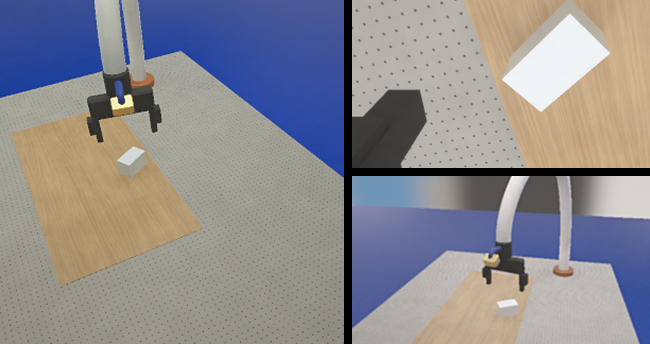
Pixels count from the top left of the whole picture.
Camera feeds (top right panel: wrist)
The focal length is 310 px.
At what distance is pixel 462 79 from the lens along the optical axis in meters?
0.249

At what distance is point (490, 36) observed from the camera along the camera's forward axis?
0.226 metres

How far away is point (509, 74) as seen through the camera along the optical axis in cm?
19.4

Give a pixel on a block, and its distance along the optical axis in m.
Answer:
(556,56), 0.182 m

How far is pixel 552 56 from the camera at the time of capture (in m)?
0.183

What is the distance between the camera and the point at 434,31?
23.4 cm

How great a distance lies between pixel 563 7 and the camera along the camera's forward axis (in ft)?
0.643

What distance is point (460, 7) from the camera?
221 millimetres
